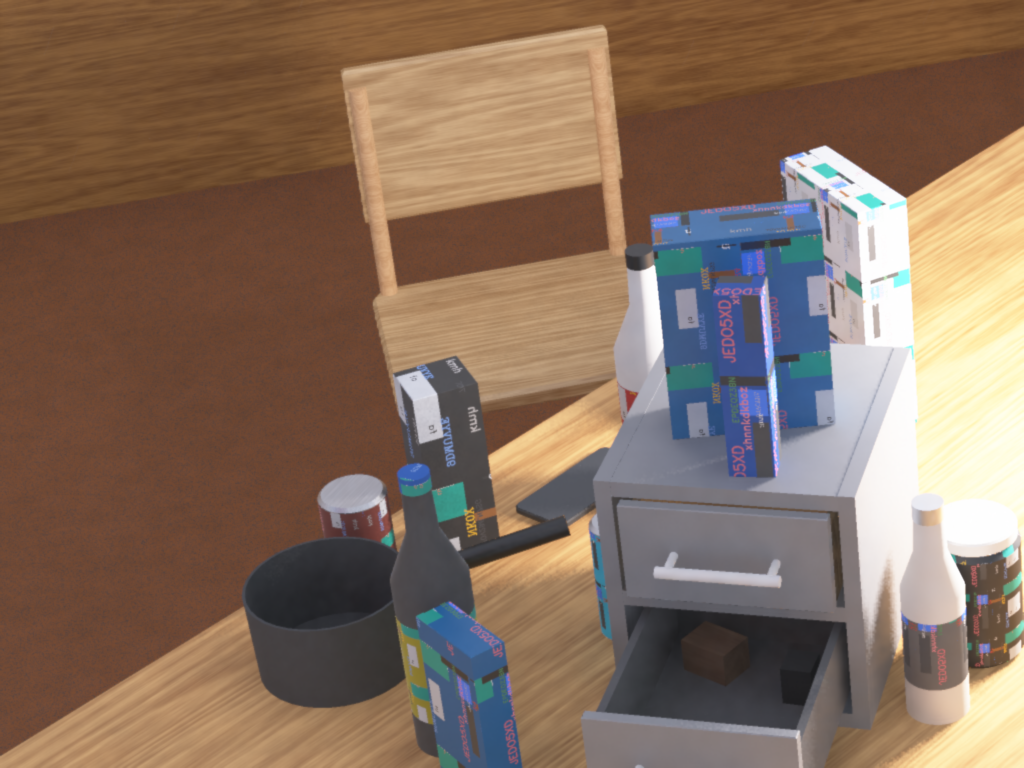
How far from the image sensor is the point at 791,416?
8.470 feet

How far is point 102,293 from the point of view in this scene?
5607 mm

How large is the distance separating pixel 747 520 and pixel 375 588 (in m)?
0.500

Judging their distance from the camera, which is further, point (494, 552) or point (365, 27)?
point (365, 27)

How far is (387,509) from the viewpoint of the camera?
2876mm

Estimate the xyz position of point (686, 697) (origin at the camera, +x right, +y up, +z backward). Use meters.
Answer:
(0.169, -0.303, -2.643)

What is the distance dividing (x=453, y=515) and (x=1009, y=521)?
0.604 meters

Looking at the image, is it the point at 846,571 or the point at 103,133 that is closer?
the point at 846,571

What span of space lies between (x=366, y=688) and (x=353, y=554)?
16.6cm

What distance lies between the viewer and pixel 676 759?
2456 millimetres

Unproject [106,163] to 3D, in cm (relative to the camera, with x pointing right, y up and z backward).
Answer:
(-87.9, 47.8, -593.5)

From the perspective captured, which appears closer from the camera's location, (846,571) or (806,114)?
(846,571)

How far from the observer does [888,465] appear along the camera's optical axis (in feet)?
8.576

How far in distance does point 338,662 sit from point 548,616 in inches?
9.65

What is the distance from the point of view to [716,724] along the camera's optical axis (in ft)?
7.982

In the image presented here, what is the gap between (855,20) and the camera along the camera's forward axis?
19.826 ft

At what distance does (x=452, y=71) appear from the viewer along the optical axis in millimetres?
4275
